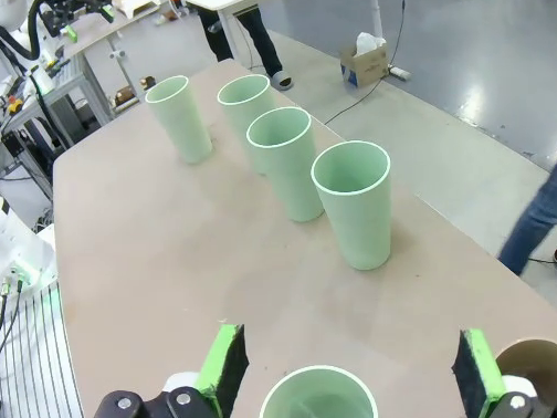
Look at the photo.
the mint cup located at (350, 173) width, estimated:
7.4 cm
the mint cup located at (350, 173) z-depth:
48.6 cm
